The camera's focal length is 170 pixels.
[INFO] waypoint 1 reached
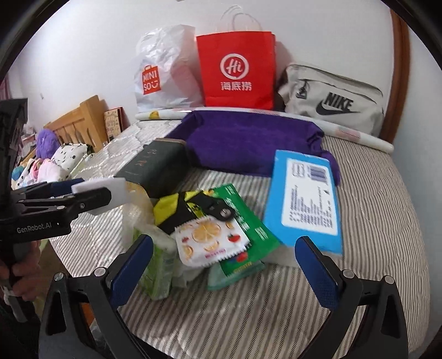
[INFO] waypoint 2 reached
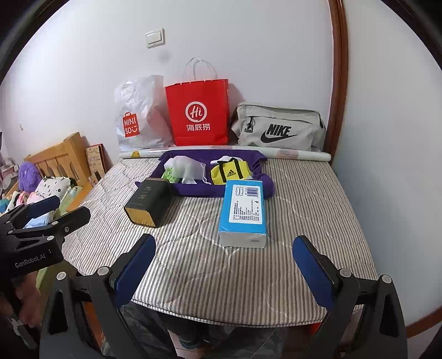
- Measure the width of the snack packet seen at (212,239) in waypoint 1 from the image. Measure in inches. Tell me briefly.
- Close to 2.6 in.
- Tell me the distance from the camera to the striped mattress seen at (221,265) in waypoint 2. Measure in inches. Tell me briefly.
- About 12.2 in from the camera.
